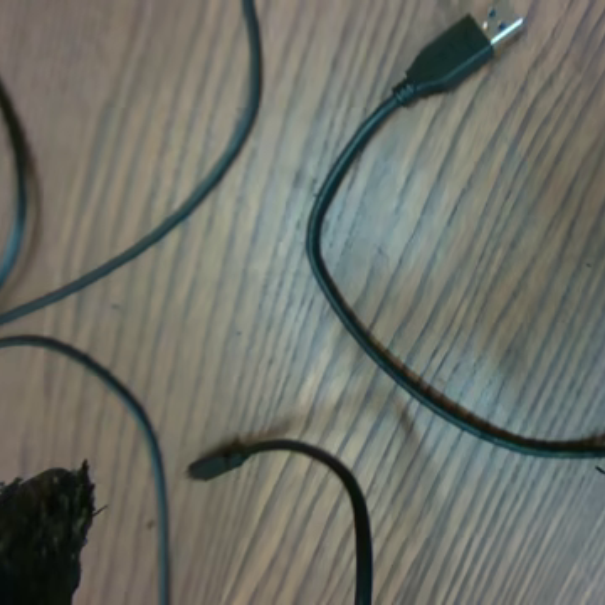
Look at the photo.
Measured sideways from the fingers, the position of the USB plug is 3.4 centimetres right.
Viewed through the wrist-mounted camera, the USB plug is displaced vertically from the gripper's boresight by 7.2 centimetres up.
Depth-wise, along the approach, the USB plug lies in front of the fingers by 13.3 centimetres.
